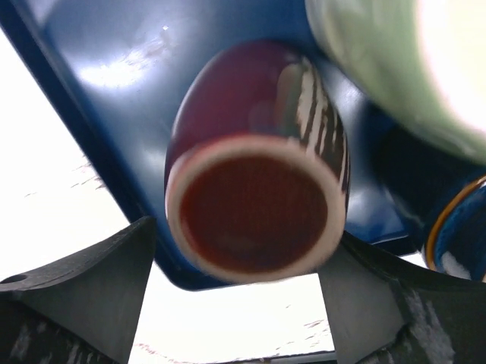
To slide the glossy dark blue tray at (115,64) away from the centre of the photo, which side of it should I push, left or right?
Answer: right
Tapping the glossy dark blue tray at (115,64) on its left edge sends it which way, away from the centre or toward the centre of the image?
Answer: toward the centre
